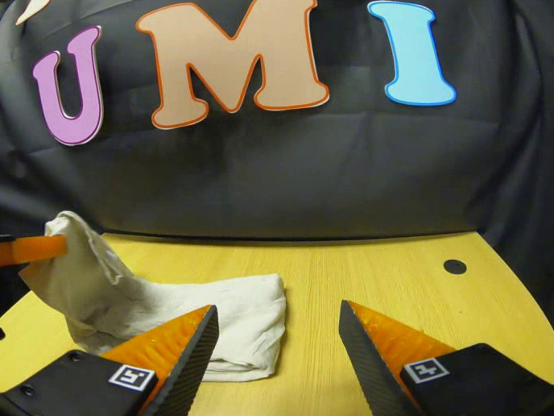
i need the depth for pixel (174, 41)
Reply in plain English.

Pixel (174, 41) lies at roughly 36.7 cm from the camera.

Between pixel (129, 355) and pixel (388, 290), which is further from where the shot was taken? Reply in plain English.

Depth comparison of pixel (388, 290) and pixel (129, 355): the farther is pixel (388, 290).

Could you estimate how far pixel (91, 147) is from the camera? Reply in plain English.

The scene depth at pixel (91, 147) is 48.7 cm.

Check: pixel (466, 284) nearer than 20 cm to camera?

no

